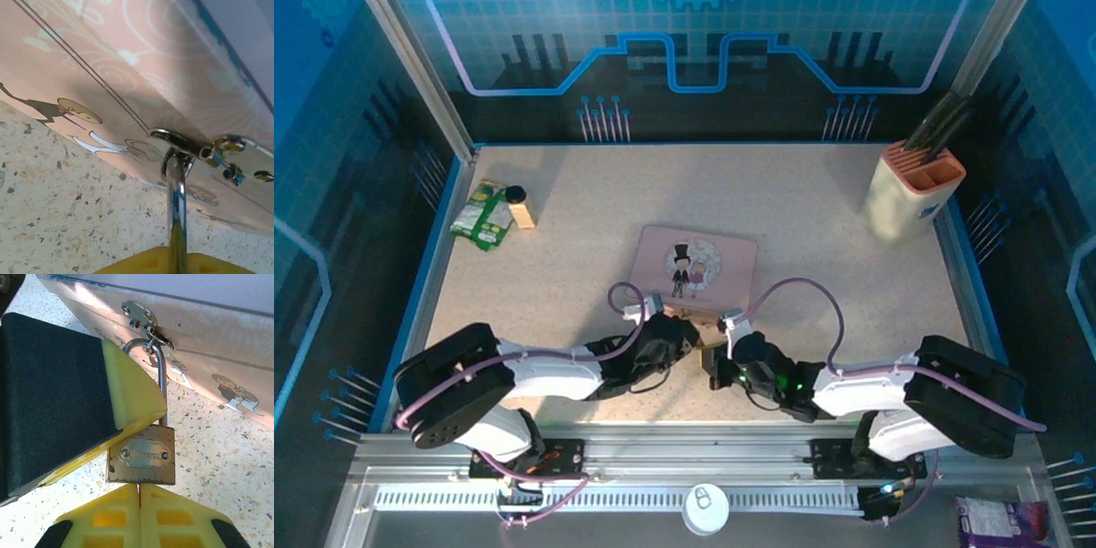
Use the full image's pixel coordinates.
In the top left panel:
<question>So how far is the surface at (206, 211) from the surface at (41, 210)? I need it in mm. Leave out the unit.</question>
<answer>75</answer>
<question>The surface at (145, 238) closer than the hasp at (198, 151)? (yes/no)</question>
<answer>no</answer>
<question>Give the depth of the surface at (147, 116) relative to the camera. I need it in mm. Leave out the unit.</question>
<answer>67</answer>
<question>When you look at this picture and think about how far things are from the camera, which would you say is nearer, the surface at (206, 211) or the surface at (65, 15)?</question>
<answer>surface at (65, 15)</answer>
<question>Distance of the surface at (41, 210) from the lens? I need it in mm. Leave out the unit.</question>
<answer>116</answer>
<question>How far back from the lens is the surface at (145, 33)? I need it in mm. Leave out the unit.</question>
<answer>43</answer>
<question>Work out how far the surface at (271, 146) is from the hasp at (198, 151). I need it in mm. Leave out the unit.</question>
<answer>17</answer>
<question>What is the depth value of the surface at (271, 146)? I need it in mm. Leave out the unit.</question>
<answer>60</answer>
